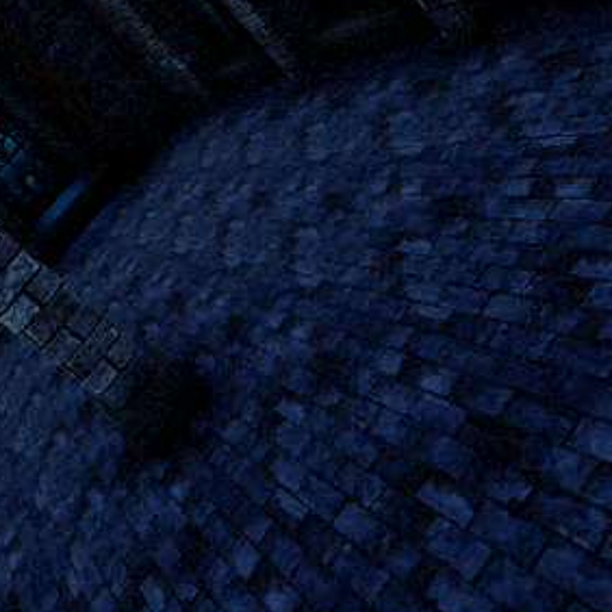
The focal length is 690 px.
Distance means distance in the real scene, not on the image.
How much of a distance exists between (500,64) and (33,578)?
19.3ft

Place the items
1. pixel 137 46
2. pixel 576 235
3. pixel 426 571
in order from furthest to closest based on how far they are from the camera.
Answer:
pixel 137 46
pixel 576 235
pixel 426 571

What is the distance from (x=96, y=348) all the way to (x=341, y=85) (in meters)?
4.86

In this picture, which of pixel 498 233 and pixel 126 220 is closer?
pixel 498 233

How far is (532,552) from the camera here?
3.24m

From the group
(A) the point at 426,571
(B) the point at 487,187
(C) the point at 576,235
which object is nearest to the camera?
(A) the point at 426,571

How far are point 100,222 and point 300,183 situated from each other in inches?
234

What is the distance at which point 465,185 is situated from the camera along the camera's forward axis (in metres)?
5.34

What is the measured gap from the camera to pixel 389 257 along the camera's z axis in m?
5.37

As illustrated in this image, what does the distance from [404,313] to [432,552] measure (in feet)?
5.61

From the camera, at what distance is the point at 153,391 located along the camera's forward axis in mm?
5417

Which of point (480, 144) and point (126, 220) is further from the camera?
point (126, 220)

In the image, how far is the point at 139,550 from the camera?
499cm

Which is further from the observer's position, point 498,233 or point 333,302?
point 333,302

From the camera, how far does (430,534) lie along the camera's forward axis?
11.8 ft

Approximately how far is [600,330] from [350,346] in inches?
66.0

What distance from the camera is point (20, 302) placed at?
485 centimetres

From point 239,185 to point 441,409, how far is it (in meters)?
5.14

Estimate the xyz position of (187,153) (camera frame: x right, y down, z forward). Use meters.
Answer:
(-1.98, -2.55, 11.16)

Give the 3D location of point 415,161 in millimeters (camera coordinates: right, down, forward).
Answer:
(895, -1249, 6054)

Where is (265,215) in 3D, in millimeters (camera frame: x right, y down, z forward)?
(-457, -980, 7384)

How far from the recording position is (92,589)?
5.05 meters

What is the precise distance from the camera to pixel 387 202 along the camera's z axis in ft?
19.4
